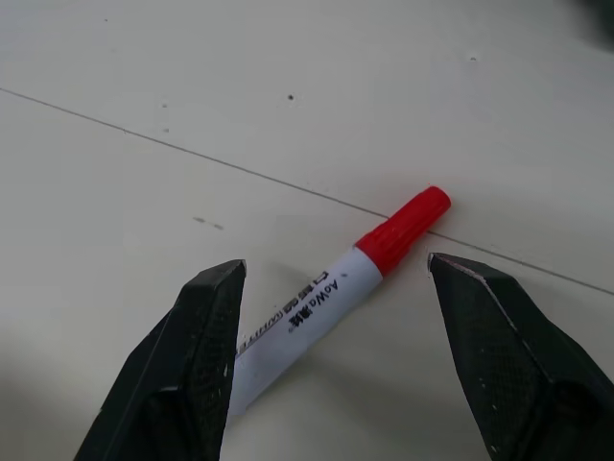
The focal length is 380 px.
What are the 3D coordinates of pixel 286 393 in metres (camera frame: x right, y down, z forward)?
(-0.005, 0.049, 0.113)

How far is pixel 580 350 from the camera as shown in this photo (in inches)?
2.44

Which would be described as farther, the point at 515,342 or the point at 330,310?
the point at 330,310

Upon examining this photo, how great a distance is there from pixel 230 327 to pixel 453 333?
0.181 feet

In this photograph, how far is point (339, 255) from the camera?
0.133 metres

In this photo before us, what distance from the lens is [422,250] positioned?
0.427 ft

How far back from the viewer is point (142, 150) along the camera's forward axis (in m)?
0.156

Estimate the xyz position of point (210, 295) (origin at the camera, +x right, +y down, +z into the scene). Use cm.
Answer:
(-1.8, 1.3, 7.6)

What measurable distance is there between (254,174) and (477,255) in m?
0.087

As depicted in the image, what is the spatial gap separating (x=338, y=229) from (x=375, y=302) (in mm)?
29

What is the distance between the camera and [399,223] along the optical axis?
12.2 centimetres

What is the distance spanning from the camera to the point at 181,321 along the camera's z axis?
2.71 inches

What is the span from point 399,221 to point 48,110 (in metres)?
0.161

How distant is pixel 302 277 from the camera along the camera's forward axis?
0.130m

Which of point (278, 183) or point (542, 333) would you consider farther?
point (278, 183)

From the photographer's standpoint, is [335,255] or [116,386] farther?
[335,255]

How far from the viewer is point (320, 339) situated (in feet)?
0.396
